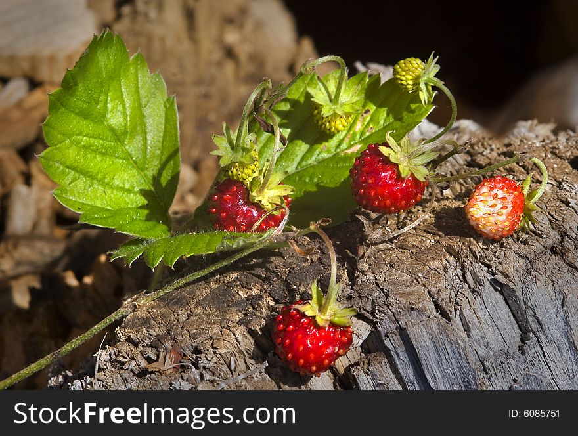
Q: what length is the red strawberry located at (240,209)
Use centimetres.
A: 1.2 cm.
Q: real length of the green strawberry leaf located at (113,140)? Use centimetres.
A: 3.5 cm.
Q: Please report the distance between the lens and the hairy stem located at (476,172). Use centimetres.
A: 16.3 cm.
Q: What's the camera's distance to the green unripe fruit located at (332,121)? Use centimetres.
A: 16.9 cm.
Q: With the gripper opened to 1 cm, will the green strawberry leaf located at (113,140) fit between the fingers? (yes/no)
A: No.
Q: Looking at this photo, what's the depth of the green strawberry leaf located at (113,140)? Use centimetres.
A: 17.5 cm.
